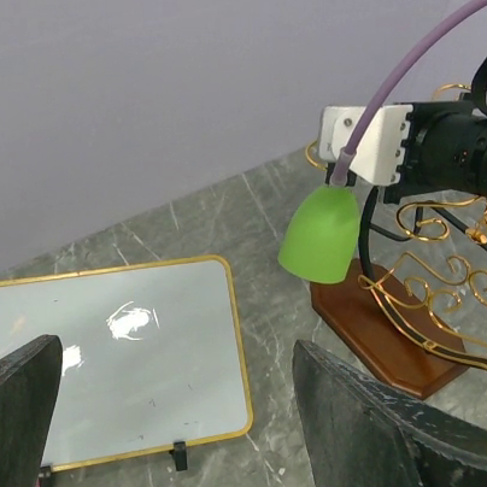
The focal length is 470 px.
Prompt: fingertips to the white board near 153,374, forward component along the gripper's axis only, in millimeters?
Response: about 188 millimeters

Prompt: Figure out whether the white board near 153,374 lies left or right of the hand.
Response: left

